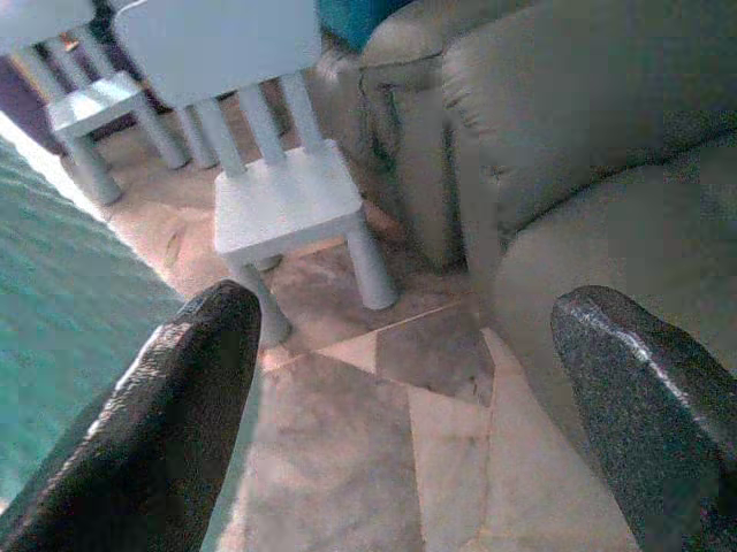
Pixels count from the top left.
How far does the camera sit from the point at (683, 506) in centimeters? Round it. The camera is 6 centimeters from the point at (683, 506).
How far does the camera sit from the point at (485, 499) in centimeters? Round it. The camera is 78 centimeters from the point at (485, 499).
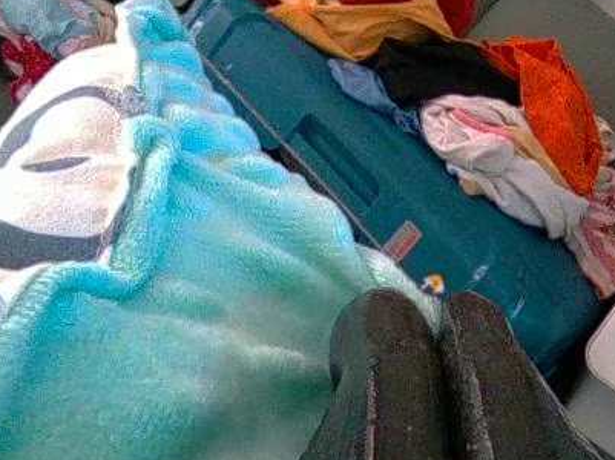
How far does the camera sit from the point at (146, 49) in centimeters? Round it. The camera is 18 centimeters from the point at (146, 49).
How far does the camera sit from the point at (355, 63) in centimeters? Round it. The camera is 79 centimeters from the point at (355, 63).
